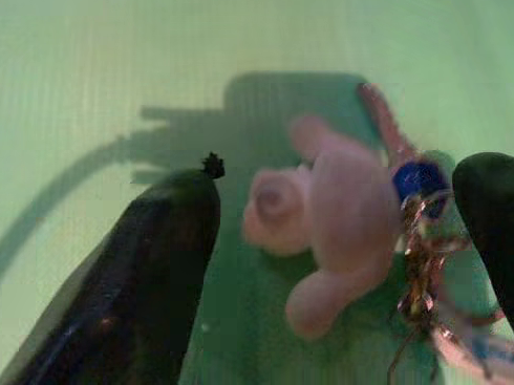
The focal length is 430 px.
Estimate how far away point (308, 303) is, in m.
0.104
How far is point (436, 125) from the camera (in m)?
0.138
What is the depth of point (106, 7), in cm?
14.3
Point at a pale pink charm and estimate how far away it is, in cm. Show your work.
Location: (336, 207)
Opposite edges: (253, 184), (385, 277)
Apparent span = √((385 − 253)² + (277 − 184)²) = 161 px
True span ≈ 4.3 cm
Distance from the camera = focal length × true span / apparent span = 430 × 4.3 / 161 = 11.5 cm
